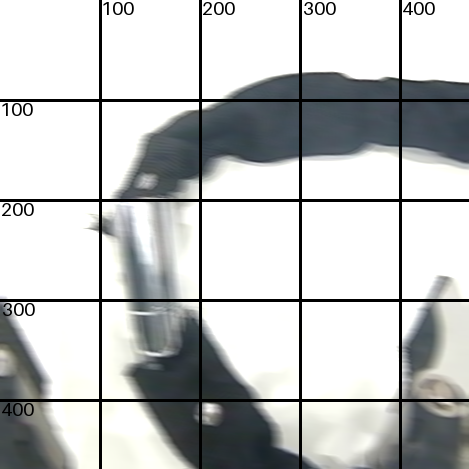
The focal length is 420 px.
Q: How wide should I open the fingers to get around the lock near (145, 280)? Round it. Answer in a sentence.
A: The lock near (145, 280) is roughly 2 cm across.
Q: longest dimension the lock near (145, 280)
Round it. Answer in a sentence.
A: The estimated length of the lock near (145, 280) is 5 cm.
